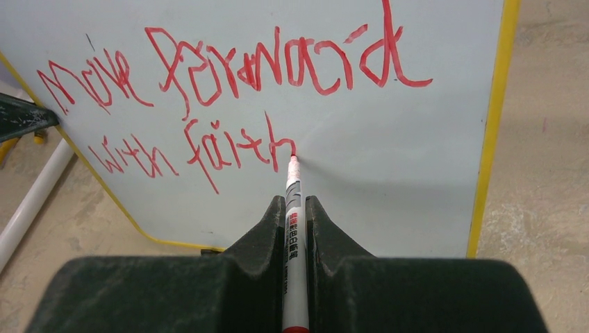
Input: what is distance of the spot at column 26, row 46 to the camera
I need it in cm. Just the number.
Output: 22.3
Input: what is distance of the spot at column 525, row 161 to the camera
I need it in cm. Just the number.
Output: 28.8
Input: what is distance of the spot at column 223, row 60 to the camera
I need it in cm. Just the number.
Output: 18.3
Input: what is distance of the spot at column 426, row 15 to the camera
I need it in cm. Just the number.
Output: 13.7
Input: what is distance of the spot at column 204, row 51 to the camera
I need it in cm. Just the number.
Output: 18.2
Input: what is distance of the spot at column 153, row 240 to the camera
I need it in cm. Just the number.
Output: 36.2
